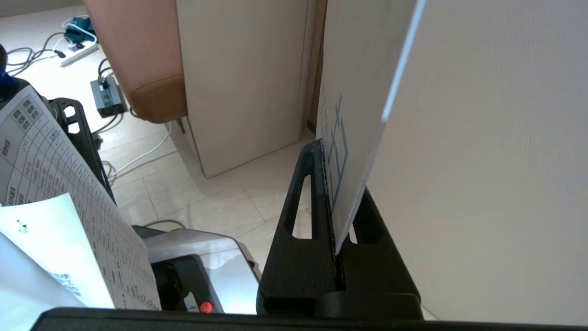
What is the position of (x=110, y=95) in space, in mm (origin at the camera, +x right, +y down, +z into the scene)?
(-816, -314, 1322)

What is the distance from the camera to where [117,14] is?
0.98 meters

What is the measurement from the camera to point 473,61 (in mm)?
396

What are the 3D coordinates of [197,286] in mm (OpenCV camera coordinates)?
(-218, 273, 672)

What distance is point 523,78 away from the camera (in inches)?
14.33

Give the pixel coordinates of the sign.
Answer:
[353,114]

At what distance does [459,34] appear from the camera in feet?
1.28

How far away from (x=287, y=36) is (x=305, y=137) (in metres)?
0.45

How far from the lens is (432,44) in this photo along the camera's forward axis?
0.42 meters

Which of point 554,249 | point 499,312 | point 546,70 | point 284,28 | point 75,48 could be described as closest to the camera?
point 546,70

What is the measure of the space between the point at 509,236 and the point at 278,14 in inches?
29.29

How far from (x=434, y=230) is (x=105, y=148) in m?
1.23

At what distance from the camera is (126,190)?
3.564 ft

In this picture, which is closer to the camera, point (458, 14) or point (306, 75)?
point (458, 14)

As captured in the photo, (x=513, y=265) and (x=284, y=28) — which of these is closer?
(x=513, y=265)

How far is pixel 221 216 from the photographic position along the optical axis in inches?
40.20

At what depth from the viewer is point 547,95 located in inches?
13.99

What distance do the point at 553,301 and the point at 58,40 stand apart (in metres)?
2.25
